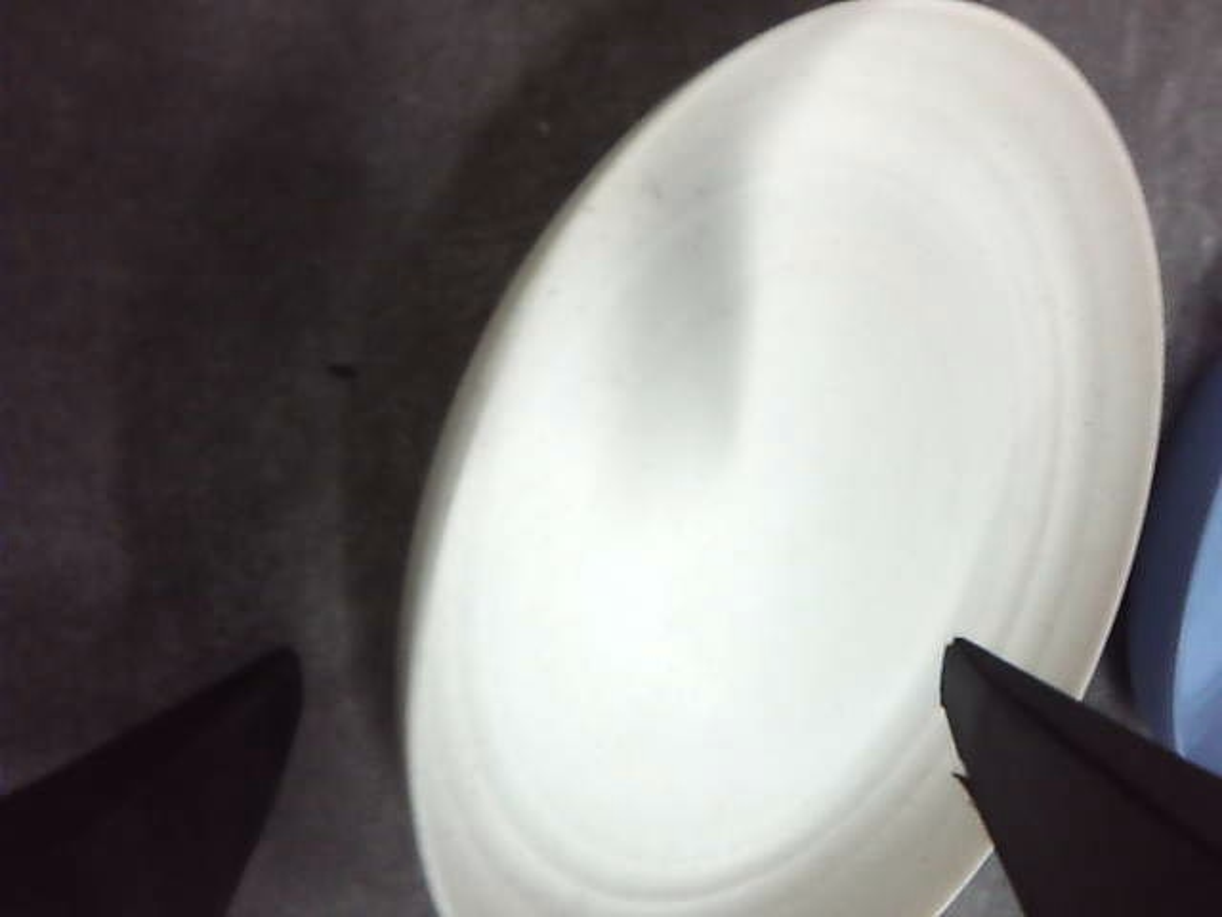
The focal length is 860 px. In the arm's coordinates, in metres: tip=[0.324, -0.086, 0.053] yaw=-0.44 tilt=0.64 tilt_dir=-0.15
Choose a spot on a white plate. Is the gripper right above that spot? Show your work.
White plate: pixel (762, 497)
Spot straight below the gripper: (531, 609)
Offset right in the image ≈ 0.057 m
Offset up in the image ≈ 0.011 m
Image right, in the arm's axes = (cos(yaw), sin(yaw)) = (cos(-0.44), sin(-0.44)) = (0.905, -0.426)
Image up, in the arm's axes = (-sin(yaw), cos(yaw)) = (0.426, 0.905)
Move = offset right · image right + offset up · image up = 0.057 · (0.905, -0.426) + 0.011 · (0.426, 0.905) = (0.056, -0.014) m
Target = tip + move = (0.324, -0.086) + (0.056, -0.014) = (0.380, -0.100) m
Distance to move = √(0.056² + (-0.014)²) = 0.058 m
Lined up (within 0.02 m)? 0.058 ≥ 0.02, so no
